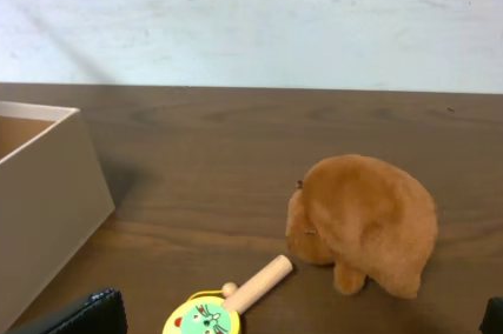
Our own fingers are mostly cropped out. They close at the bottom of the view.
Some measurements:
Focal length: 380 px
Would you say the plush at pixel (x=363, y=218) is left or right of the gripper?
Right.
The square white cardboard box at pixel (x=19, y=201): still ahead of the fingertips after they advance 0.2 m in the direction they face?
No
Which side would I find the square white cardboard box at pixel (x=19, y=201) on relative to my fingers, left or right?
I'm going with left.
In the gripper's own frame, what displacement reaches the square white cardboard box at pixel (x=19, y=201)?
The gripper should go 18.7 cm to the left, 4.4 cm down and 15.0 cm forward.
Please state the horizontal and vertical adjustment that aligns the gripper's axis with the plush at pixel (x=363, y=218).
The alignment correction needed for the plush at pixel (x=363, y=218) in the gripper's own frame is 3.9 cm to the right and 5.1 cm down.
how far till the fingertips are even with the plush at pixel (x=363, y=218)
14.3 cm or so.
